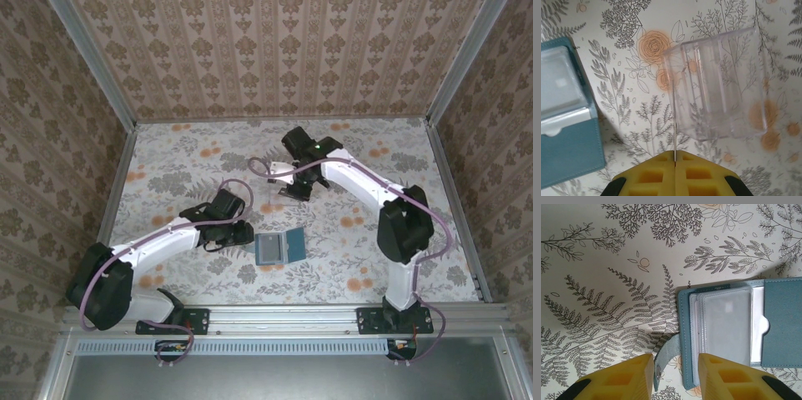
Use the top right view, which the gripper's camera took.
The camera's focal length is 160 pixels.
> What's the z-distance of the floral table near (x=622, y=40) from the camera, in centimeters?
The camera is separated from the floral table near (x=622, y=40) by 18.8 centimeters.
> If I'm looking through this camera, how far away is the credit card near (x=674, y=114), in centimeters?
From the lens, the credit card near (x=674, y=114) is about 20.8 centimeters away.
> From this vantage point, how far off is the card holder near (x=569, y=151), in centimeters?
In camera coordinates, the card holder near (x=569, y=151) has a depth of 17.3 centimeters.
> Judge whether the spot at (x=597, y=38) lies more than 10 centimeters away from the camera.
yep
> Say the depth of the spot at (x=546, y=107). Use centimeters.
The depth of the spot at (x=546, y=107) is 17.8 centimeters.
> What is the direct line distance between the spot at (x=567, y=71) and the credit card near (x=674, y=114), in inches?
From the spot at (x=567, y=71) to the credit card near (x=674, y=114) it is 5.3 inches.
